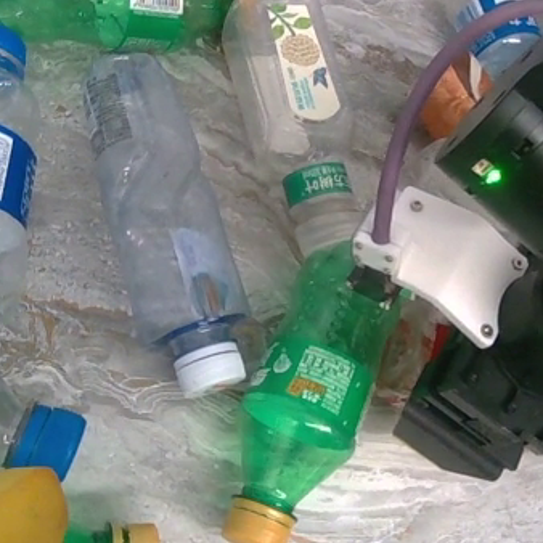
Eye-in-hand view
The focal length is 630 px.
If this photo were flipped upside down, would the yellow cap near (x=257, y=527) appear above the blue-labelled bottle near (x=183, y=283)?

yes

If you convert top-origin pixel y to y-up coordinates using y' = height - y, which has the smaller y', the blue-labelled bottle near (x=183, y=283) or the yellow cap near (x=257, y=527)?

the yellow cap

